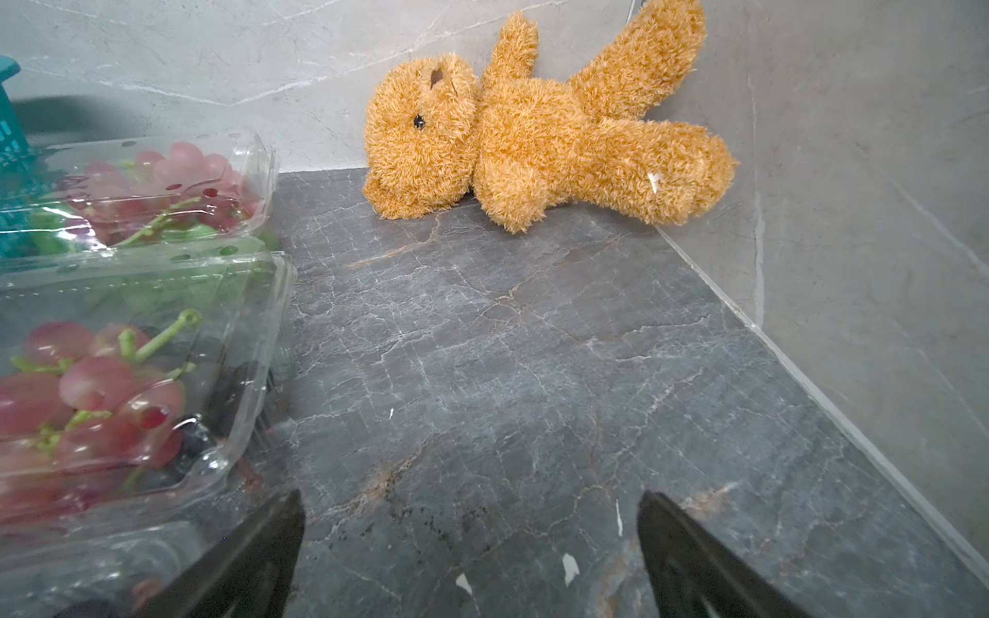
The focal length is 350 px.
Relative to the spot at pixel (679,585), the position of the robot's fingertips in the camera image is higher.
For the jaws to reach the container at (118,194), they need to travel 21.3 cm left, 5.4 cm up and 14.7 cm forward.
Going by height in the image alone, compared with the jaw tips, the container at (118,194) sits higher.
